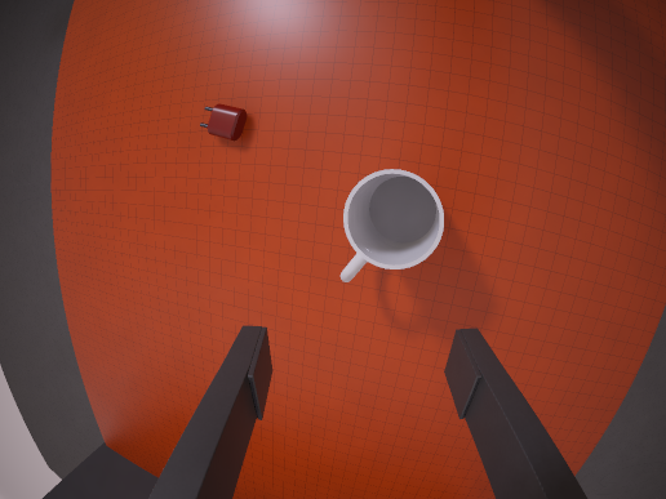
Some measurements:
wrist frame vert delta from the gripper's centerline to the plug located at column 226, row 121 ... up by 0.077 meters
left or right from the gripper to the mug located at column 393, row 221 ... right
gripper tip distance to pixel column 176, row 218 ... 0.343 meters
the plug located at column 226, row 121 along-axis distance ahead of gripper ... 0.250 meters
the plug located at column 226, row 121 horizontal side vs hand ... left
